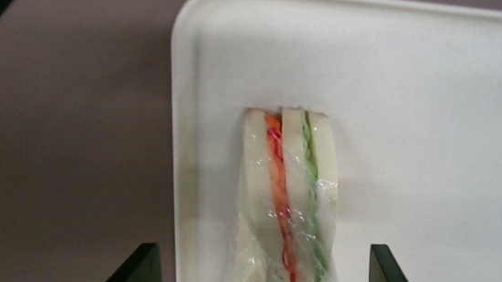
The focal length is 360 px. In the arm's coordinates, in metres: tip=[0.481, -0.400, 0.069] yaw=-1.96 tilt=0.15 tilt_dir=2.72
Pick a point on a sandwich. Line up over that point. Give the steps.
Sandwich: pixel (287, 227)
Where the gripper would land: (270, 224)
Gap right in the picture ≈ 0.009 m
Gap up in the picture ≈ -0.001 m
Picture right, in the arm's axes = (cos(yaw), sin(yaw)) = (cos(-1.96), sin(-1.96)) = (-0.379, -0.925)
Picture up, in the arm's axes = (-sin(yaw), cos(yaw)) = (0.925, -0.379)
Move = gap right · picture right + gap up · picture up = 0.009 · (-0.379, -0.925) + (-0.001) · (0.925, -0.379) = (-0.004, -0.008) m
Goal = tip + move = (0.481, -0.400) + (-0.004, -0.008) = (0.477, -0.408) m
Length of the move = √((-0.004)² + (-0.008)²) = 0.009 m
Lined up already (within 0.02 m)? 0.009 < 0.02, so yes
